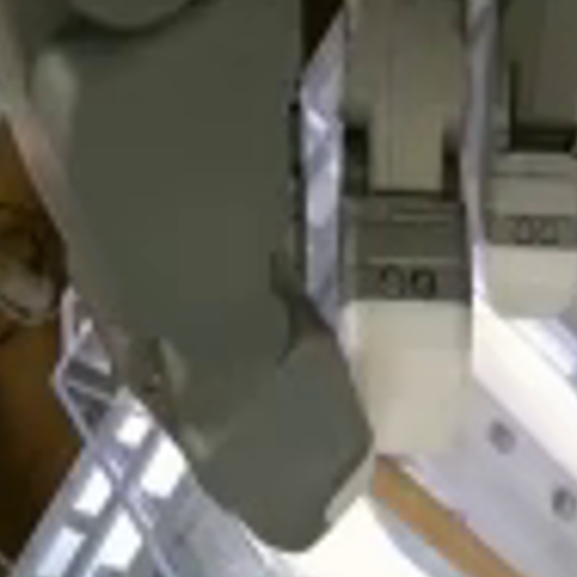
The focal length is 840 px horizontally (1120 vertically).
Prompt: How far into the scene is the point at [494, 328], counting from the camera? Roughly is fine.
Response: roughly 278 millimeters

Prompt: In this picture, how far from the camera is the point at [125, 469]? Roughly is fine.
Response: roughly 331 millimeters

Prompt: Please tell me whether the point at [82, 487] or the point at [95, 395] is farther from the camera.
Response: the point at [82, 487]

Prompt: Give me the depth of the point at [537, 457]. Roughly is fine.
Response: roughly 260 millimeters

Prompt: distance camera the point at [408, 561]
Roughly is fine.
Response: roughly 277 millimeters

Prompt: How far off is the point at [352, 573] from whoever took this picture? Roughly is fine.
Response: roughly 286 millimeters

